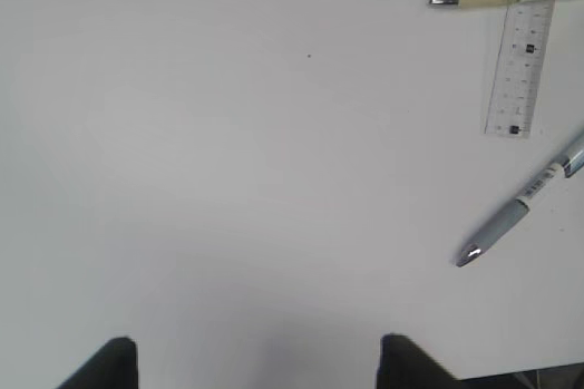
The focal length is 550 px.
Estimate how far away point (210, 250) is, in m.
0.35
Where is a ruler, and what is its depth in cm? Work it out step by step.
Pixel: (528, 20)
Endpoints: (499, 54), (543, 62)
Size in pixels = sqrt((543 - 499)**2 + (62 - 54)**2) = 45 px
Physical size ~ 2.9 cm
Distance = focal length * physical size / size in pixels = 550 * 2.9 / 45 = 35.4 cm
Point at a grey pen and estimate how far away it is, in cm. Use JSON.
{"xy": [580, 152], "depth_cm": 35.0}
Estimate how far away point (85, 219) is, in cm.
34.3
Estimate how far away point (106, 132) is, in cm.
34.1
